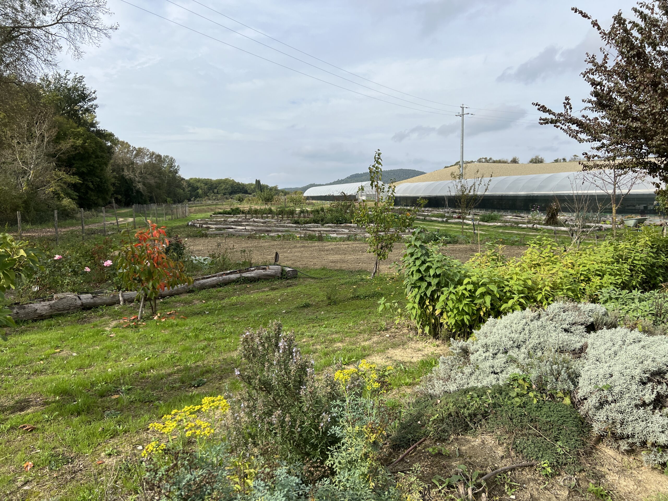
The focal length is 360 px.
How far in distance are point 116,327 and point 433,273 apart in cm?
514

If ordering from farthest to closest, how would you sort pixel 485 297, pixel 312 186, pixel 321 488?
1. pixel 312 186
2. pixel 485 297
3. pixel 321 488

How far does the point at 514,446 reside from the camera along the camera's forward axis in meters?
2.42

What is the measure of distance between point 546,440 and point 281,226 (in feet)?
67.2

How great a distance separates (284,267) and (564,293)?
6.68m

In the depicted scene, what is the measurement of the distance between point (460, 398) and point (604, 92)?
6.49 meters

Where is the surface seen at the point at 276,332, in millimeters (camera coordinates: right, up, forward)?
(-406, -579, 2586)

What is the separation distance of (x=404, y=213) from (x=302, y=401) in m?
7.60

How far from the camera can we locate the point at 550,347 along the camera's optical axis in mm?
3051

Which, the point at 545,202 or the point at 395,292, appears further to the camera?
the point at 545,202

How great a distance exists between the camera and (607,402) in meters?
2.52

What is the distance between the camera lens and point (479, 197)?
2661 cm

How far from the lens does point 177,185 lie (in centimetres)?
6662

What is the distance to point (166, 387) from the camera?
390 centimetres

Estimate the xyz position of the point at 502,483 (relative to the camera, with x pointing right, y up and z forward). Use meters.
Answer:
(1.00, -1.38, 2.16)

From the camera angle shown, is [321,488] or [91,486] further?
[91,486]

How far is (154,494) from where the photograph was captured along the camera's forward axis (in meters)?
1.66

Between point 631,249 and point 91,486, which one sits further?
point 631,249

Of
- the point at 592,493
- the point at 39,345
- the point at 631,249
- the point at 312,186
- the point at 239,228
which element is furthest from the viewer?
the point at 312,186

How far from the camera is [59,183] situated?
2608 cm

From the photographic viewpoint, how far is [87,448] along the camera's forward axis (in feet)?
9.29

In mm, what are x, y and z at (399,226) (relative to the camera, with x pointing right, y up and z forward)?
(1597, 585, 8938)

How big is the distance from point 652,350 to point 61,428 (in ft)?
15.7
